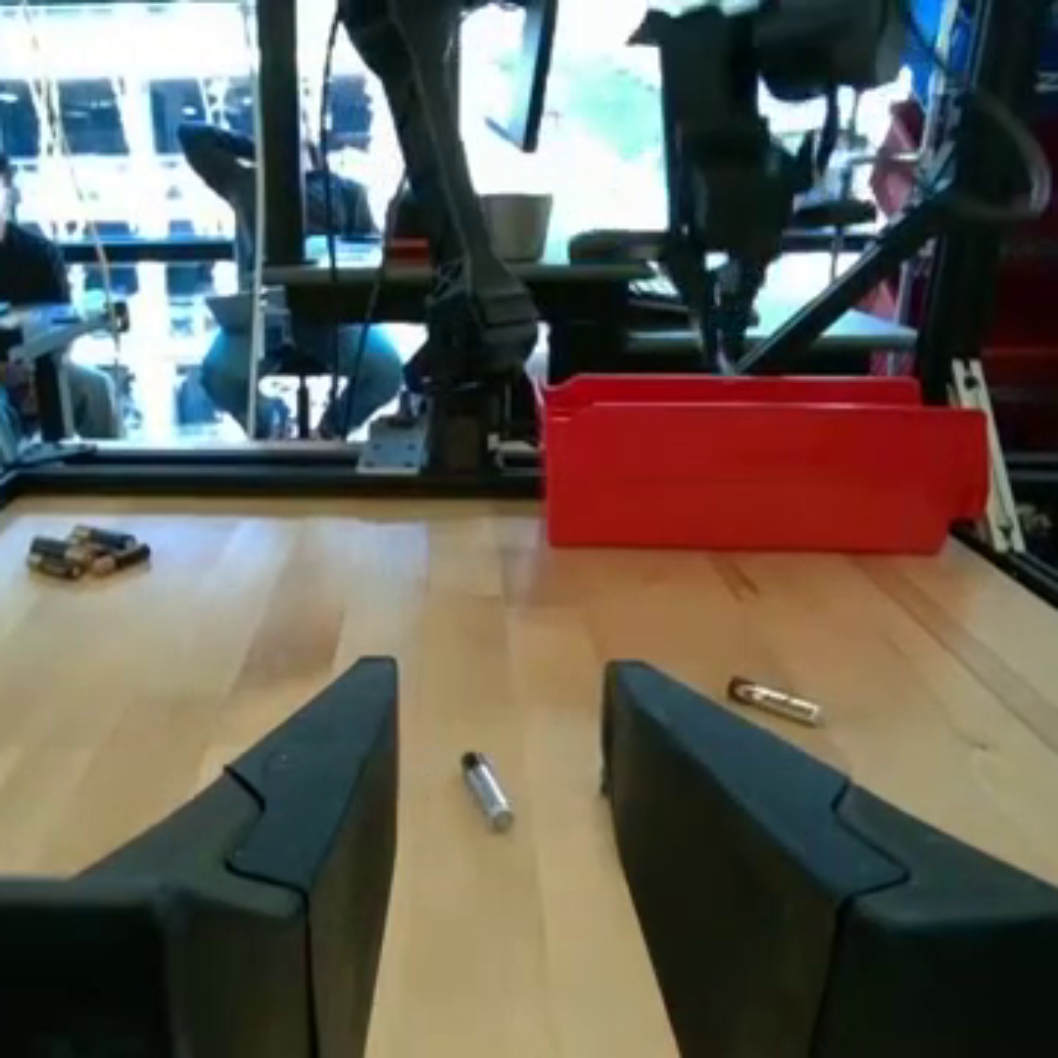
How far does the red tray near <718, 465> extend at its longest? A rough figure will do.
Answer: 29 cm
For this image, determine the depth of the red tray near <718, 465>. A rough figure will do.
Answer: 60 cm
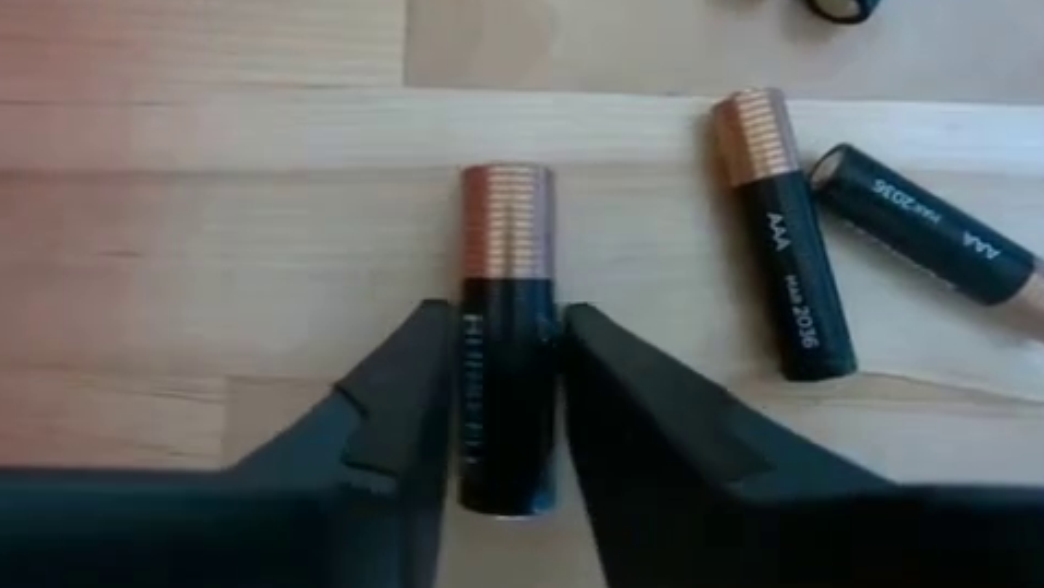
How far does the dark battery near <507, 385> extend at its longest? A rough figure will do.
Answer: 5 cm
For this image, determine the depth of the dark battery near <507, 385>. A rough figure will do.
Answer: 9 cm
